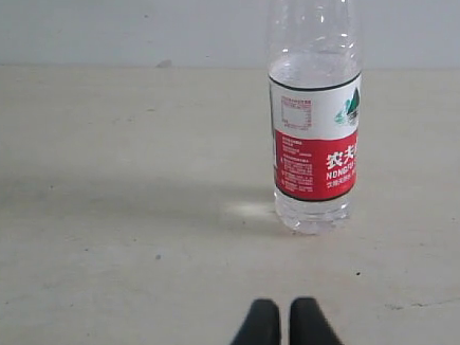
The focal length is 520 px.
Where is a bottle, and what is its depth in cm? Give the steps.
Pixel: (313, 26)
Edges: (270, 98), (360, 98)
Span in pixels = 360 - 270 = 90 px
Real span ≈ 6.2 cm
Depth = focal length × real span / span in pixels = 520 × 6.2 / 90 = 35.8 cm
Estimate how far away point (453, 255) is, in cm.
39.3
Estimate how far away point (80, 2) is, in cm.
65.5
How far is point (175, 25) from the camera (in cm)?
66.3
